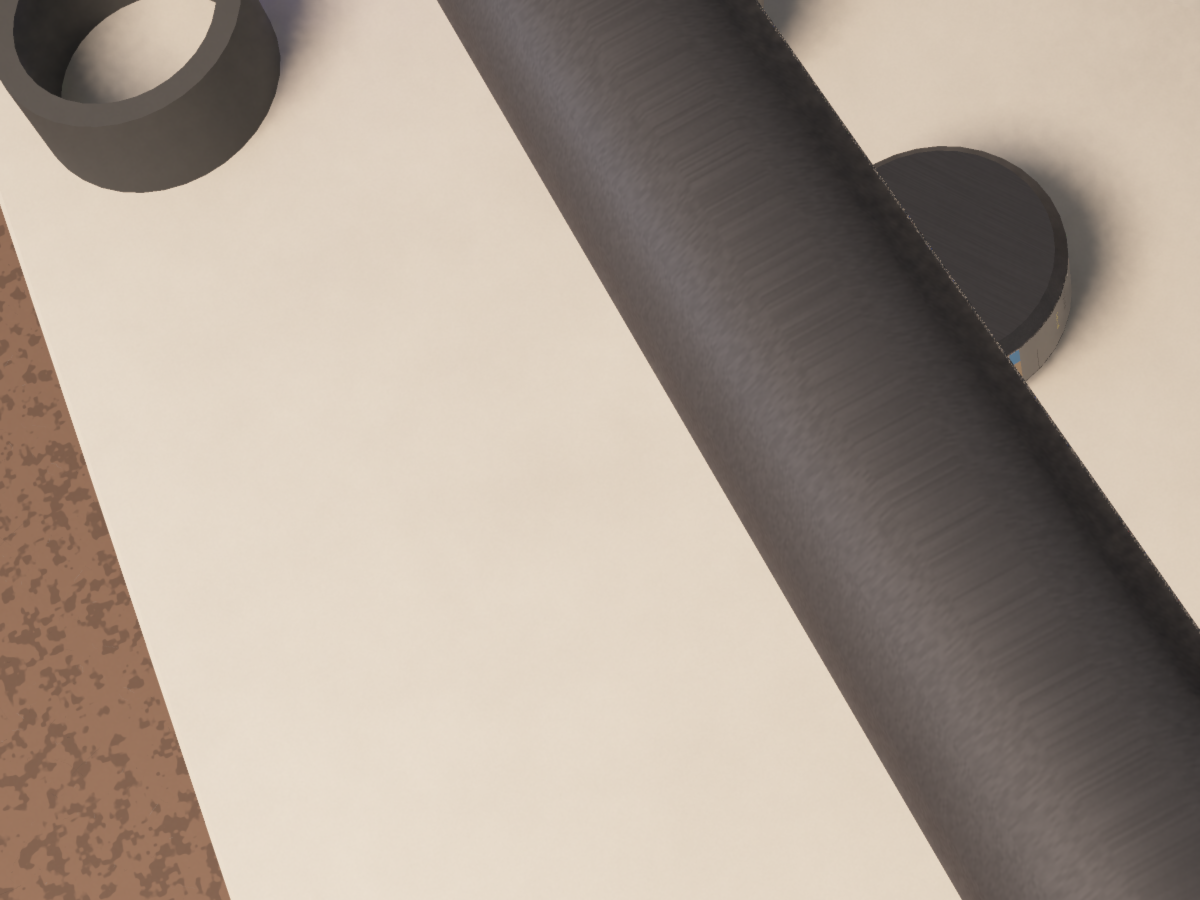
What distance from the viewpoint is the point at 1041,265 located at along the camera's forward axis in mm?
919

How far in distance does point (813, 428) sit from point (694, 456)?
57.9 centimetres

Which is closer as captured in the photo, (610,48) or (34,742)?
(610,48)

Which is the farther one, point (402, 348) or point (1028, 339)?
point (402, 348)

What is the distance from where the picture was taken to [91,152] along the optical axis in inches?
40.00

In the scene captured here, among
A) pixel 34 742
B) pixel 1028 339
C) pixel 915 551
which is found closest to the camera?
pixel 915 551

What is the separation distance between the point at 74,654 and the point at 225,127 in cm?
81.9

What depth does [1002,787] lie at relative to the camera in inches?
13.39

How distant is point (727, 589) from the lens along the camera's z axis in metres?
0.933

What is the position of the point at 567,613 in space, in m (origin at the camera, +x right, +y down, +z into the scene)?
(-0.011, 0.054, 0.940)

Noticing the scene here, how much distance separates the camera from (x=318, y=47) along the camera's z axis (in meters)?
1.051

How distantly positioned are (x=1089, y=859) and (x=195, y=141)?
2.414 feet

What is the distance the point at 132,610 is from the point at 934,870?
3.244 ft

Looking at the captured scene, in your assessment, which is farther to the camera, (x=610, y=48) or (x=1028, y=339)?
(x=1028, y=339)

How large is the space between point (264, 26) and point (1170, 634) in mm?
734

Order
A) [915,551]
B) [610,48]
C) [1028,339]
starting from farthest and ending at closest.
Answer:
[1028,339], [610,48], [915,551]

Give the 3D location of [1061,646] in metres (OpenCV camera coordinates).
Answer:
(0.056, 0.024, 0.344)

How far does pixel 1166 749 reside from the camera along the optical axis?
1.095 ft

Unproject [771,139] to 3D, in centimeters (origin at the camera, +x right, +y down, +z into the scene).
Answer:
(2.5, -4.4, 40.7)

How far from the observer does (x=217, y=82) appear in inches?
39.58

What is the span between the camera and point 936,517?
14.18 inches

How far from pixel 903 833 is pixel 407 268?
0.893 feet

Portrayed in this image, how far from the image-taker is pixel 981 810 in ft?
1.123
